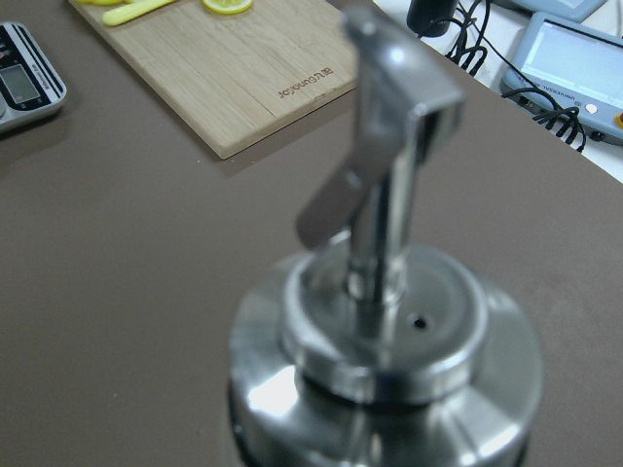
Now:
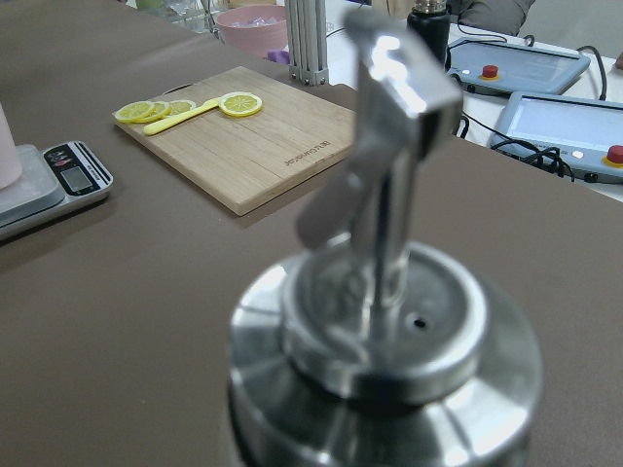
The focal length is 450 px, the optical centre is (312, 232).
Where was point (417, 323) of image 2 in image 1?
moved
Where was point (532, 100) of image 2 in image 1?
[554, 27]
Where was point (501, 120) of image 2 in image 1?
[518, 48]
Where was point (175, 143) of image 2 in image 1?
[144, 44]
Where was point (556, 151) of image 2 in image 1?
[574, 111]
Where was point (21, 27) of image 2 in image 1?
out of view
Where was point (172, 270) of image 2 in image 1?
[144, 226]
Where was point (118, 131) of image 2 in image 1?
[69, 10]
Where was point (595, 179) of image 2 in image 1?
[601, 138]
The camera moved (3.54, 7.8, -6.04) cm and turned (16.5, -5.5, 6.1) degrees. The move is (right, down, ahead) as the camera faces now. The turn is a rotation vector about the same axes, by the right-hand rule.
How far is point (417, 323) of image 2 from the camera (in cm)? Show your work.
In image 1: it moved, so can't triangulate
Depth by eye ≈ 12.5 cm
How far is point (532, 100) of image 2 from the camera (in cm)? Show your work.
In image 1: (554, 27)
Lens distortion: small
With the camera's turn undone = (554, 27) rotated by (-16.5, 5.5, -6.1) degrees = (571, 137)
Disparity in x = 571 − 532 = 39 px
Pixels from centre = 571 − 312 = 259 px
Depth = (focal length × move right − pixels from centre × move ahead) / disparity = (450 × 3.54 − 259 × (-6.04)) / 39 = (1593 − (-1564.36)) / 39 = 3157.36 / 39 = 81.0 cm
